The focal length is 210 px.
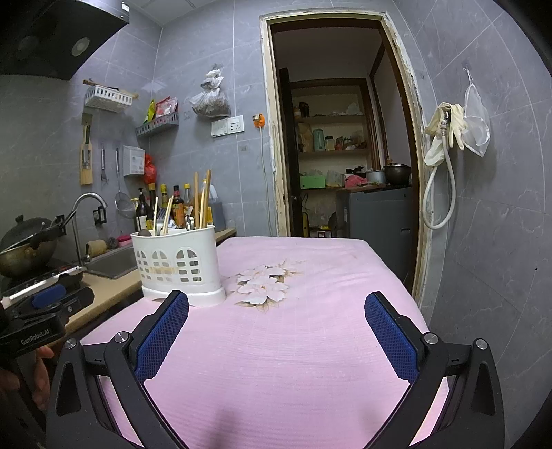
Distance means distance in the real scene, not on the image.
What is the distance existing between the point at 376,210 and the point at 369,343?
117.0cm

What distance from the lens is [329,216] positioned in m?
2.112

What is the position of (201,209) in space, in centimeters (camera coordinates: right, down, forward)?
(-13.0, -3.8, 36.9)

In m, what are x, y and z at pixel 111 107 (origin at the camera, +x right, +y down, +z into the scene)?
(-0.799, -0.608, 0.679)

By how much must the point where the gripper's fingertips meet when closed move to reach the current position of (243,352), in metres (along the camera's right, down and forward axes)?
(-0.036, 0.104, 0.086)

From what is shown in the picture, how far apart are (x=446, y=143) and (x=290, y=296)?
0.857 m

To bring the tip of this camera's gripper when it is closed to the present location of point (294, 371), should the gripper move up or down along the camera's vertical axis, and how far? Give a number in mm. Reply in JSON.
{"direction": "down", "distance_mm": 106}

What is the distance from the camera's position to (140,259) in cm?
34.2

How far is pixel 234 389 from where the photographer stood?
158mm

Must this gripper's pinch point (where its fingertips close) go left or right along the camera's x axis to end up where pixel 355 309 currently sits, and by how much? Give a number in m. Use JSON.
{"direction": "right", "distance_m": 0.118}

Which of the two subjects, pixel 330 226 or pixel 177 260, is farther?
pixel 330 226

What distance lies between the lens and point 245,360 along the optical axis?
0.202 meters

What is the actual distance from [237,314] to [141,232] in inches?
10.26

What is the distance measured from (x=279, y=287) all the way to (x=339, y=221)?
1.356 m

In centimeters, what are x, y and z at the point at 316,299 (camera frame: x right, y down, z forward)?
(6.9, 11.2, 32.7)

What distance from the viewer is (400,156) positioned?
140.1cm

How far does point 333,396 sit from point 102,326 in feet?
1.151

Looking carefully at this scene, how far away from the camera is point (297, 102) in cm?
205.1

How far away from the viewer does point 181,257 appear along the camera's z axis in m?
0.320

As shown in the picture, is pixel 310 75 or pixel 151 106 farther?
pixel 310 75

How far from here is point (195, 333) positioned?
0.826ft

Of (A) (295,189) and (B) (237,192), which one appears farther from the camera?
(A) (295,189)

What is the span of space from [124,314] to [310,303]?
329 millimetres

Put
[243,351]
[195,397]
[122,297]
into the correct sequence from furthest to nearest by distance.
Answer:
[122,297]
[243,351]
[195,397]

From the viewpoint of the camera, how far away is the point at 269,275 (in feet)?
1.439

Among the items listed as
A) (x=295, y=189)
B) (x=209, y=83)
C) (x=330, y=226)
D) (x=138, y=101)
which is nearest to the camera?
(x=209, y=83)

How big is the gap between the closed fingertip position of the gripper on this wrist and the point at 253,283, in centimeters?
28.4
